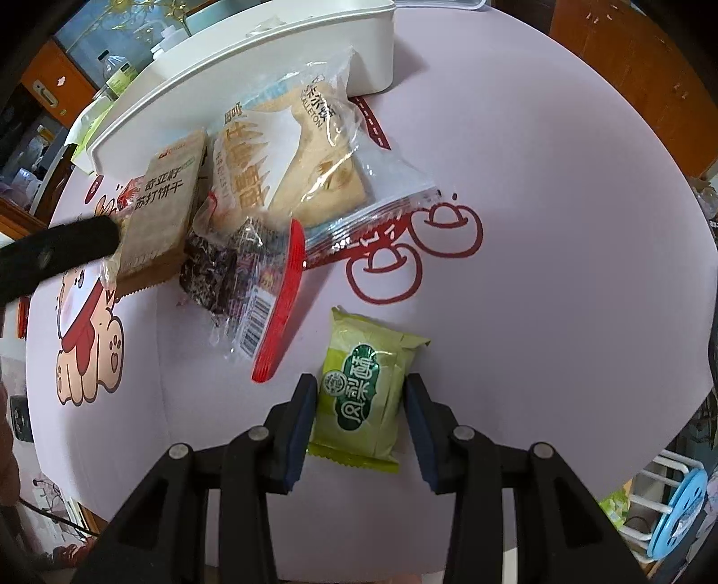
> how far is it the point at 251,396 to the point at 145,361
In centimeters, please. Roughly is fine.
10
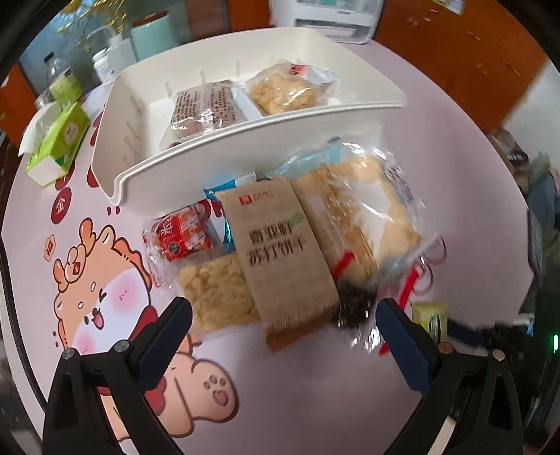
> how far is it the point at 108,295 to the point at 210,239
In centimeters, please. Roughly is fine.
13
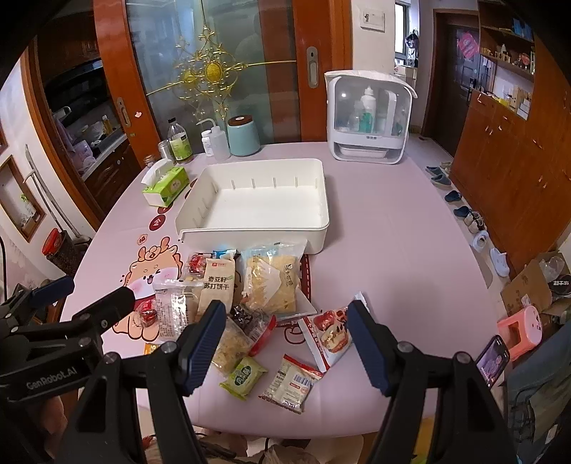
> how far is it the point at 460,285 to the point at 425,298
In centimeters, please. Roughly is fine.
11
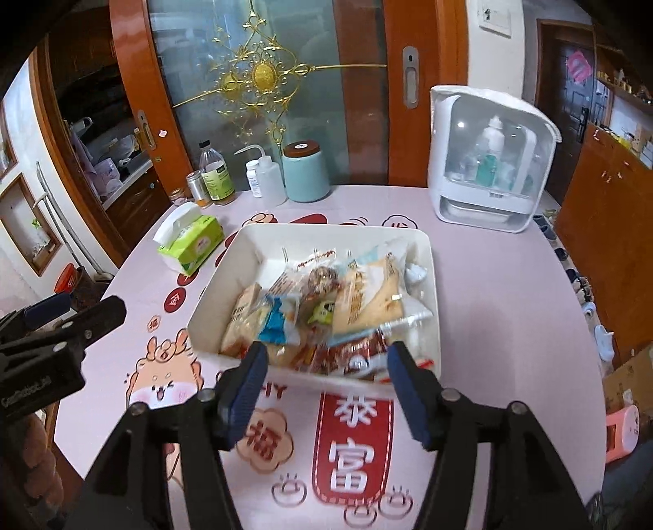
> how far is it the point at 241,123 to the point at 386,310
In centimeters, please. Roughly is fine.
63
